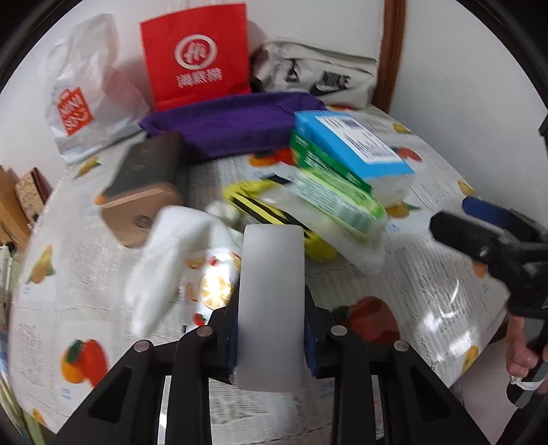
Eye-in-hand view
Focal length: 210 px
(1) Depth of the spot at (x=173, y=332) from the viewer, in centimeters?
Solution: 14.1
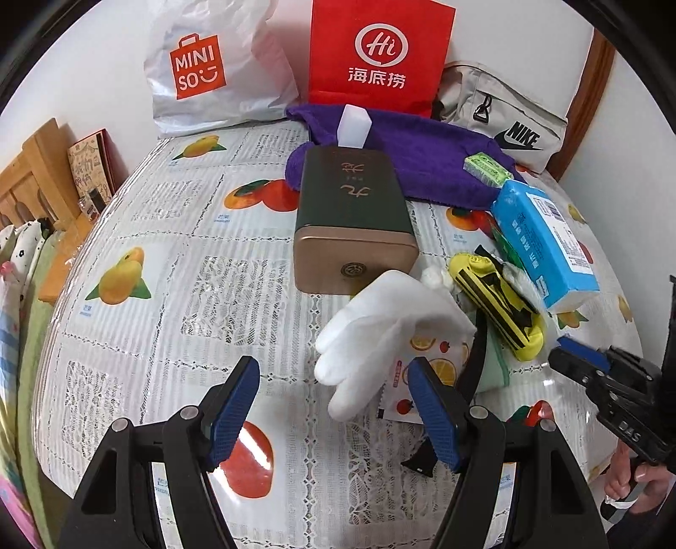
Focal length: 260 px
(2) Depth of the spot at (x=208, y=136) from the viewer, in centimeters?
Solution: 32.6
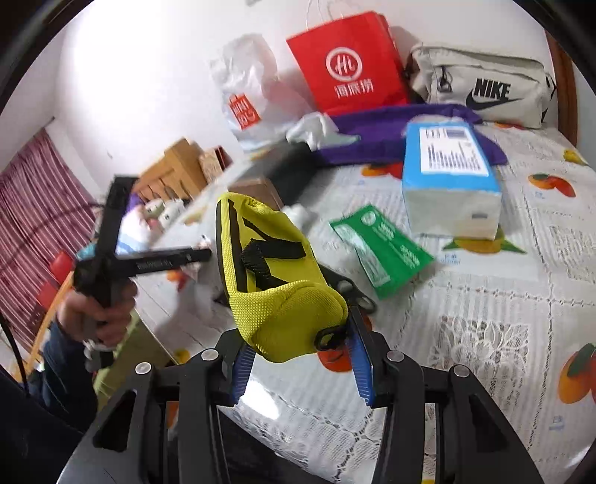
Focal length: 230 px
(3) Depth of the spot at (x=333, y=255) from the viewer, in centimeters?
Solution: 22.4
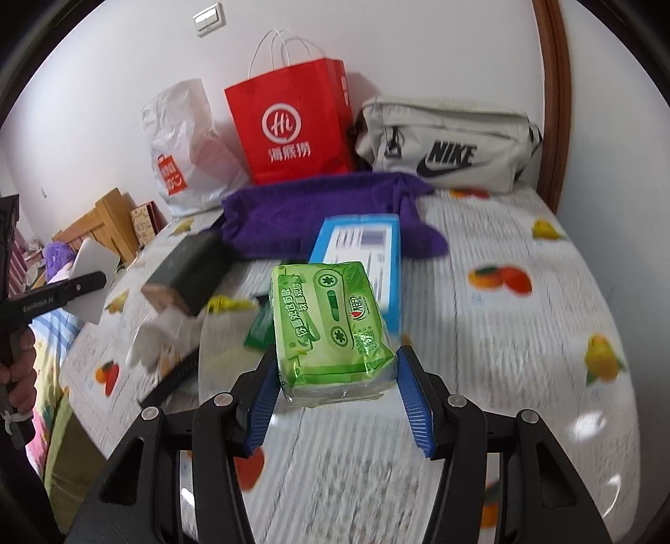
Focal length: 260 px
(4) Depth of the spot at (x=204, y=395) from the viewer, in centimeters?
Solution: 16.8
